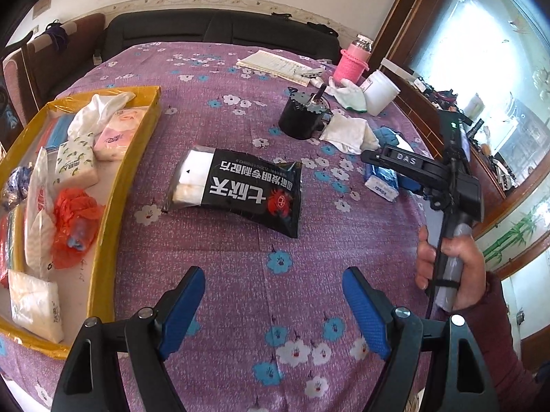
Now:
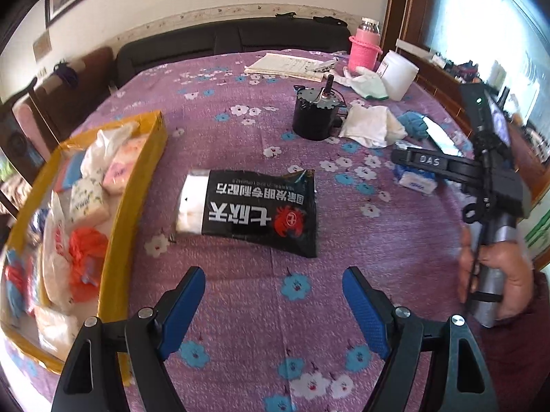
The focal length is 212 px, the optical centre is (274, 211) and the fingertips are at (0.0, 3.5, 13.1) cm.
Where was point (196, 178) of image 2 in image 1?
[200, 154]
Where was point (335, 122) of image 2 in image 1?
[318, 126]
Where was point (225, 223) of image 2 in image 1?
[225, 197]
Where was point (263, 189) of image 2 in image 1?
[262, 172]
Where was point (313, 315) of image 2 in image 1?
[294, 288]
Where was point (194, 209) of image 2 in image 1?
[195, 181]
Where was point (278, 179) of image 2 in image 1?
[274, 165]
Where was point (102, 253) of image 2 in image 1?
[94, 216]
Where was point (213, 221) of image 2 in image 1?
[214, 194]
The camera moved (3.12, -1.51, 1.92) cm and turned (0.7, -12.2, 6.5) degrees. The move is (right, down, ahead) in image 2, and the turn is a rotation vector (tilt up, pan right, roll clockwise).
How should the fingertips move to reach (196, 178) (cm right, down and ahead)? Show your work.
Match in image 1: (200, 154)
Lens distortion: small
Without the rotation = (200, 154) rotated by (-0.7, 12.2, -6.5) degrees = (242, 165)
Parallax in x = 242 - 196 = 46 px
Pixels from centre = 242 - 274 = -32 px
Depth = (focal length * move right - pixels from centre * move ahead) / parallax = (212 * 3.12 - (-32) * 1.92) / 46 = (661.44 - (-61.44)) / 46 = 722.88 / 46 = 15.7 cm
Right of the camera ≈ -6.1 cm
Down from the camera ≈ -2.6 cm
Offset = (right, down, depth) - fingertips = (-6.1, -2.6, 15.7) - (0.0, 3.5, 13.1) = (-6.1, -6.1, 2.6) cm
Between the fingers? no
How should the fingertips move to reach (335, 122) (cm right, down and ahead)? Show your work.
Match in image 1: (318, 126)
Lens distortion: too large to triangulate
Depth by eye ≈ 26.9 cm
Right of the camera ≈ 8.5 cm
Down from the camera ≈ -12.5 cm
Offset = (right, down, depth) - fingertips = (8.5, -12.5, 26.9) - (0.0, 3.5, 13.1) = (8.5, -16.0, 13.8) cm
Between the fingers? no
